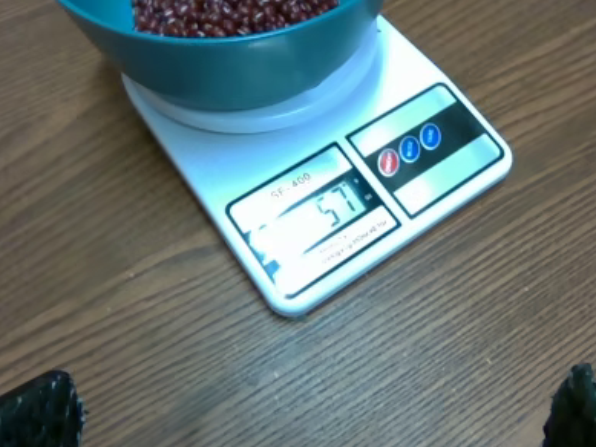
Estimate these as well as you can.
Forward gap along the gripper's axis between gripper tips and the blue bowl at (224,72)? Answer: 13.0 cm
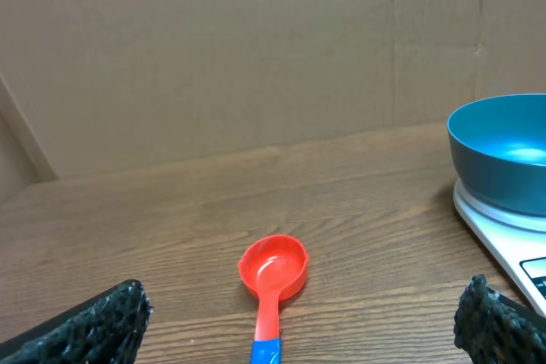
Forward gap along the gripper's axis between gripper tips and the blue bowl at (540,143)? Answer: 28.2 cm
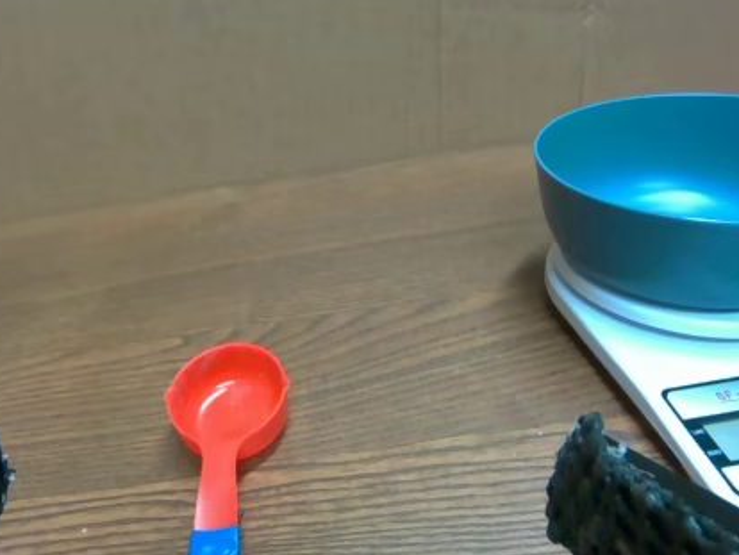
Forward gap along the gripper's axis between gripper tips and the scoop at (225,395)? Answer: 18.8 cm
